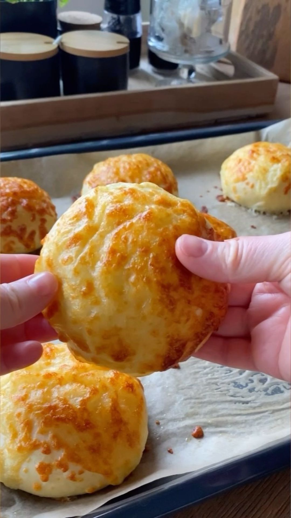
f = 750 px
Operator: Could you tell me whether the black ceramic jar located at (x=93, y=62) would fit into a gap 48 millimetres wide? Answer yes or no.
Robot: no
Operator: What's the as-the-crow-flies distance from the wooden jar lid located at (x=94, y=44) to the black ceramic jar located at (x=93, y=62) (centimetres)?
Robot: 3 centimetres
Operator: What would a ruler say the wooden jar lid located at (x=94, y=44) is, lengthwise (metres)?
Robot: 0.10 metres
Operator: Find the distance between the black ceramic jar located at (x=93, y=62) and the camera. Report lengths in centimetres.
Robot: 108 centimetres
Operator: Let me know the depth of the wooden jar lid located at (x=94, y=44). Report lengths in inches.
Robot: 43 inches
